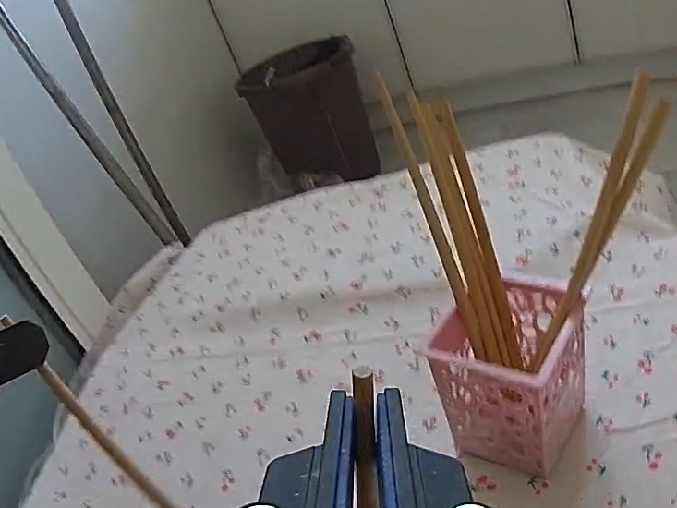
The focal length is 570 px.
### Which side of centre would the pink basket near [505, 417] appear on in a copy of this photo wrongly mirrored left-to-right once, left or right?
Left

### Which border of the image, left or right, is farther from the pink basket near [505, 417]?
Left

